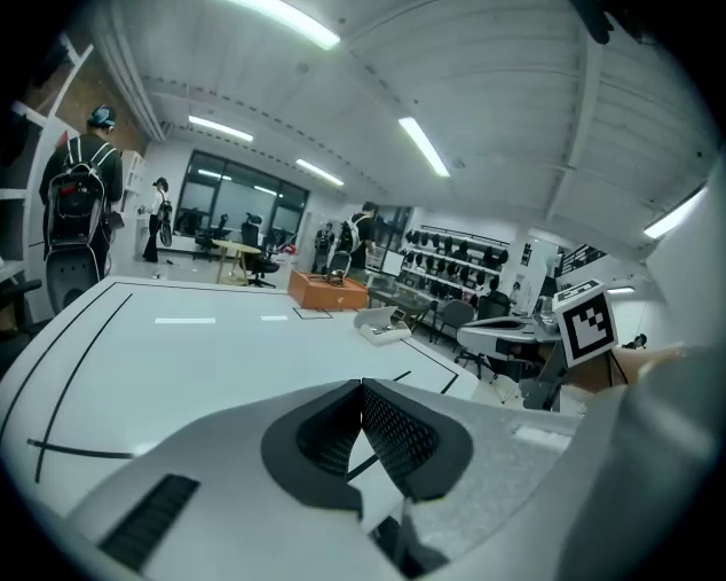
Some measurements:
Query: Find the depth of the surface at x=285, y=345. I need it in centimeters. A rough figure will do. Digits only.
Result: 29
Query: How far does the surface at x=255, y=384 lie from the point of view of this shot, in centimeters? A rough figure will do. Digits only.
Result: 19
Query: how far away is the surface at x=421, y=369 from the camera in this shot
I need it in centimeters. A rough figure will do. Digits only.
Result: 35
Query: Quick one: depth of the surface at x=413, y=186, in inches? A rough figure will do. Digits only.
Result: 136
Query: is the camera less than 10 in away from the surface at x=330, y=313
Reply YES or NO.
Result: NO
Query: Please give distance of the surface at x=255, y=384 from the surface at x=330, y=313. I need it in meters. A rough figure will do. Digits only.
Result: 0.33
